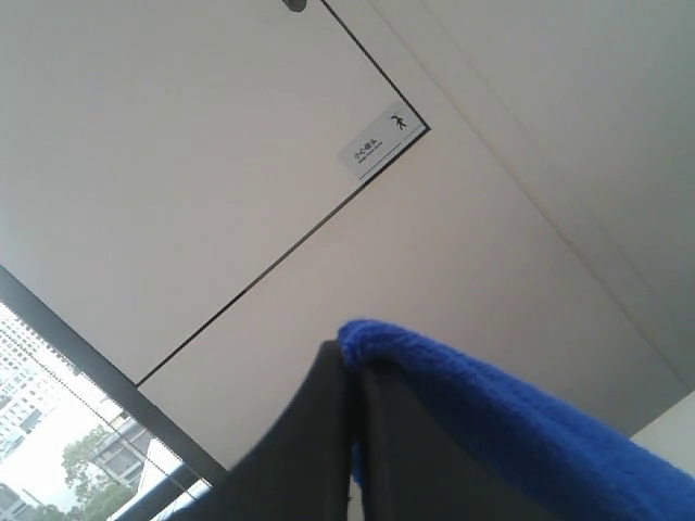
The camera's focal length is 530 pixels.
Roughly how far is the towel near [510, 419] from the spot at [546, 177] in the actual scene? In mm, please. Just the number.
924
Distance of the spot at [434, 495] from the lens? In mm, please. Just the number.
63
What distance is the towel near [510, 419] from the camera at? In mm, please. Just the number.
103
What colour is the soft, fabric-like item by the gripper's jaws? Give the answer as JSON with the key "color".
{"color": "blue"}
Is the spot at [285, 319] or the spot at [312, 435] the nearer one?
spot at [312, 435]
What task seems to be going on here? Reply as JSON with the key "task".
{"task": "holding or moving a piece of cloth with the gripper"}
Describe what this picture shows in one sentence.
A tilted view from a gripper shows its dark, blurry jaws with a soft cloth-like item, in front of pale wall panels with a small sign and a window looking out on buildings and trees.
